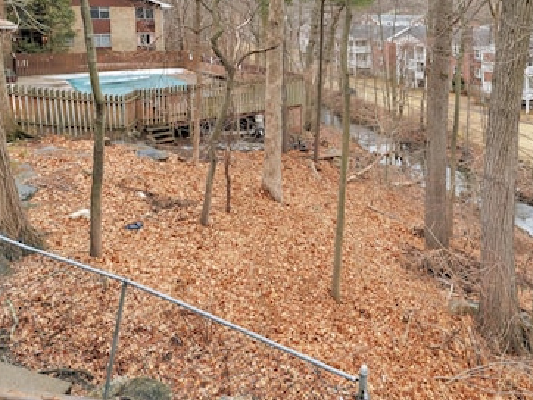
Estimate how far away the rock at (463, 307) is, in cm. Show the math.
Edge pixels: (448, 304), (478, 309)
True size: about 40.9 cm
Size in the image = sqrt((478 - 448)^2 + (309 - 304)^2) = 30 px
Focal length: about 490 px
Distance from the camera = focal length * true size / size in the image = 490 * 40.9 / 30 = 668.0 cm
